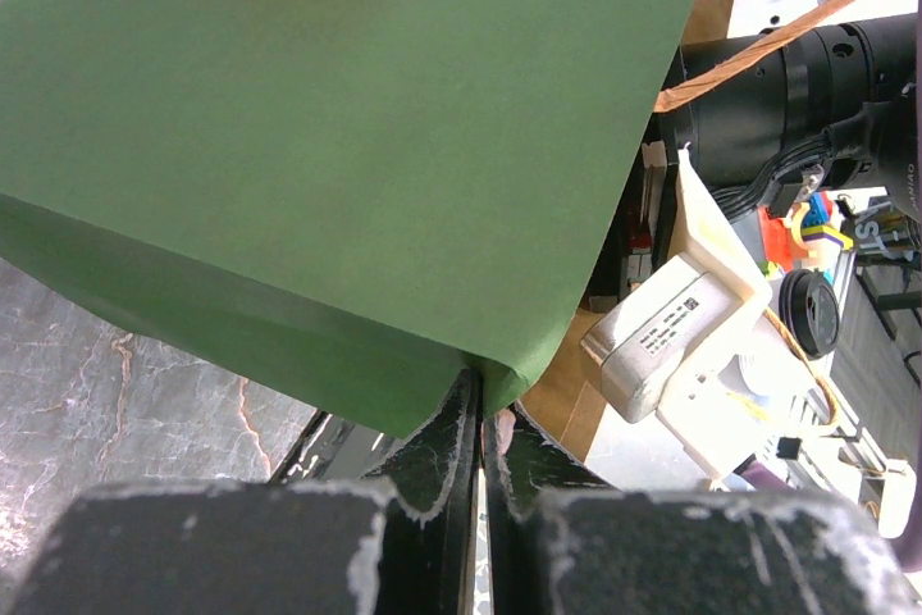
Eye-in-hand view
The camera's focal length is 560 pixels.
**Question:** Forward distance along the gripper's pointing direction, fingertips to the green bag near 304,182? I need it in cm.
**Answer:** 3.0 centimeters

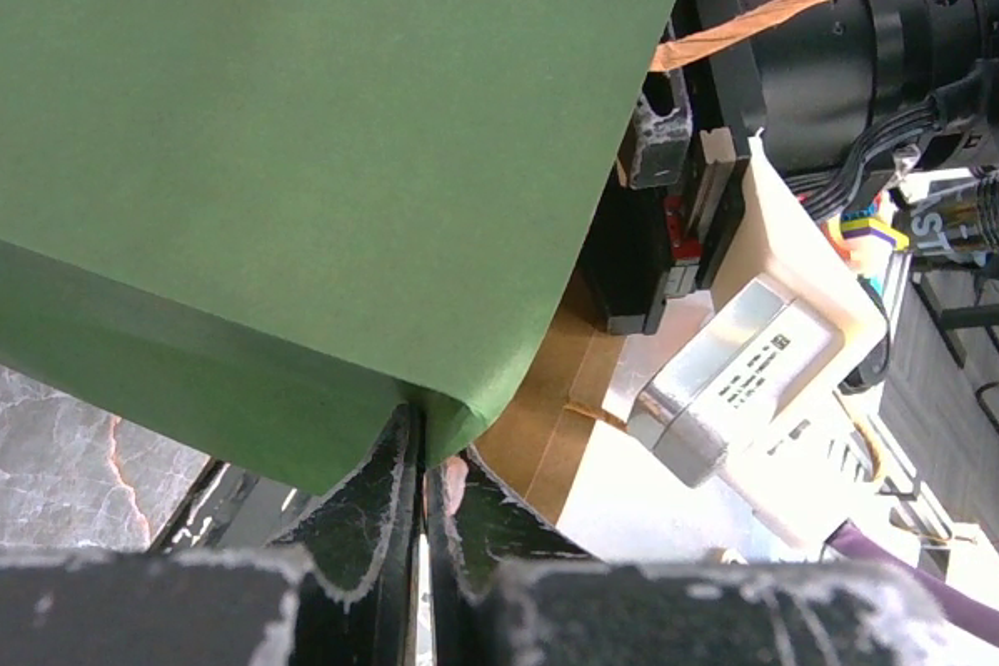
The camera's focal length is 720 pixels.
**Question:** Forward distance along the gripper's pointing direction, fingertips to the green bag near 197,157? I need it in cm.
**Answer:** 3.0 centimeters

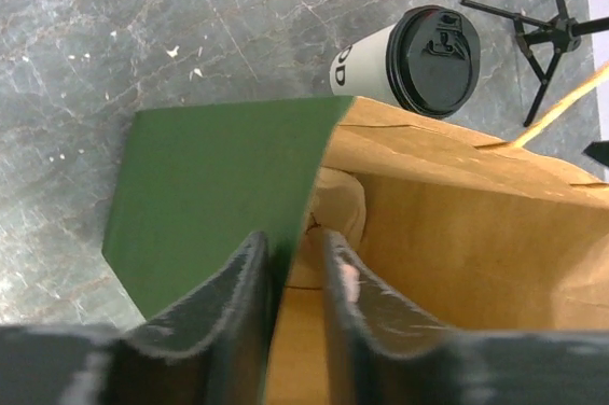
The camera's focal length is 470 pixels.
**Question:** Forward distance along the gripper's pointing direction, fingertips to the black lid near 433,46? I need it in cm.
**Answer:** 22.8 centimeters

